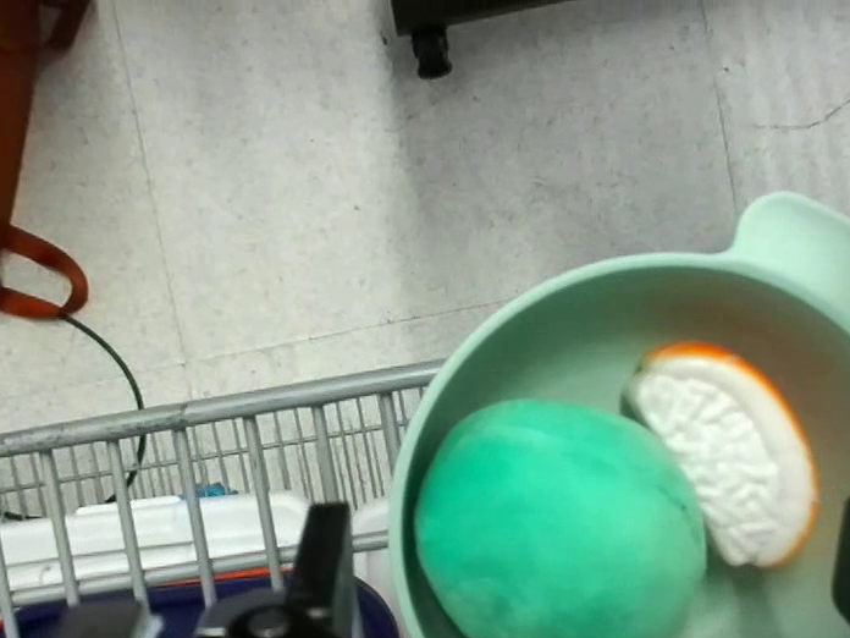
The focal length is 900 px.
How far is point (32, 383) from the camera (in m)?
0.969
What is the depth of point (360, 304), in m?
0.945
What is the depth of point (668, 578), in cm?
18.4
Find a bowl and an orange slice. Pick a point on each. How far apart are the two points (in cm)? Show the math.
Bowl: at (635, 307), depth ~ 20.6 cm
Orange slice: at (733, 452), depth ~ 20.9 cm
Difference in the image plane ~ 4.1 cm
Depth difference = 20.9 - 20.6 = 0.3 cm
Straight-line distance = sqrt(difference in the image plane**2 + depth difference**2) = sqrt(4.1**2 + 0.3**2) = 4.1 cm
